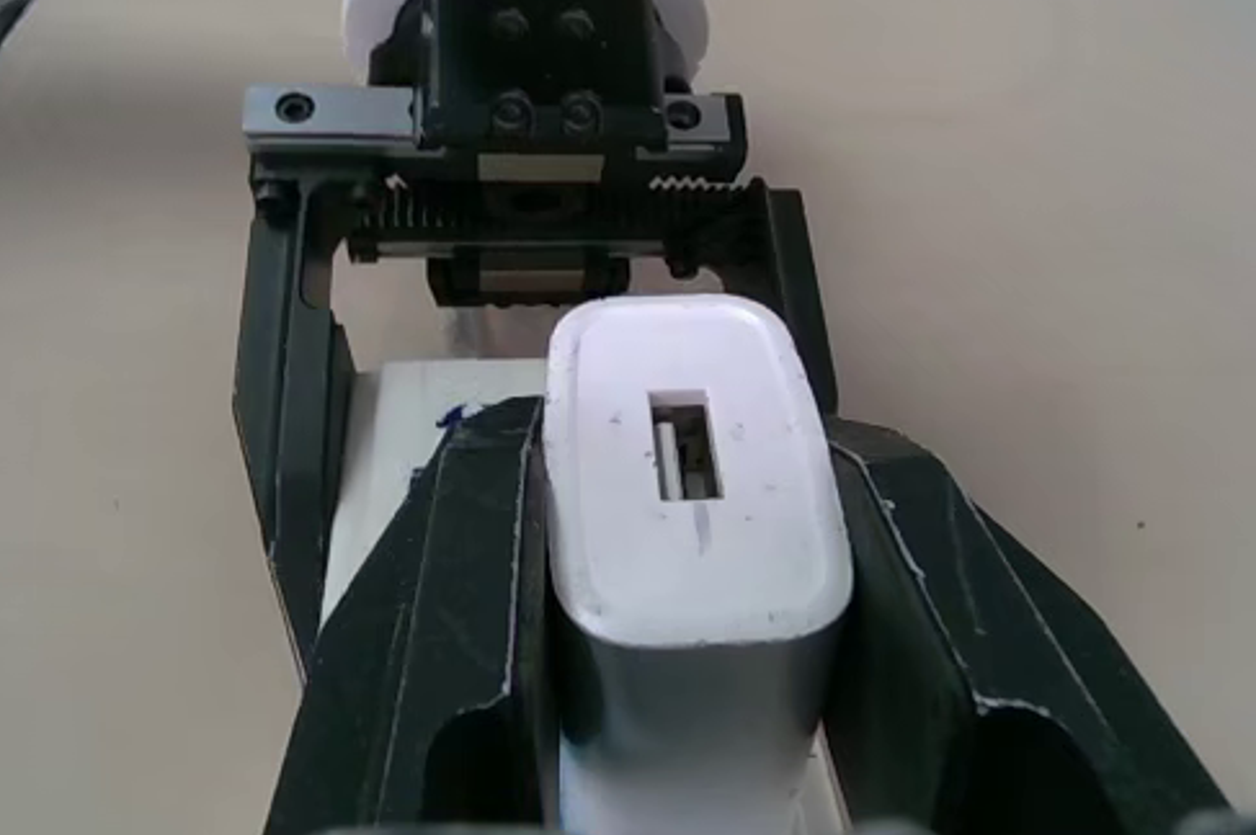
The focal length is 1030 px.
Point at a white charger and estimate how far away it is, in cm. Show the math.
Location: (700, 565)
Edges: (561, 604), (850, 588)
Span in the image = √((850 − 561)² + (604 − 588)²) = 289 px
Real span ≈ 2.0 cm
Distance = focal length × real span / span in the image = 1030 × 2.0 / 289 = 7.1 cm
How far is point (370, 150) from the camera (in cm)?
15.1
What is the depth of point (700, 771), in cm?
7.9
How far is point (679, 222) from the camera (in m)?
0.168
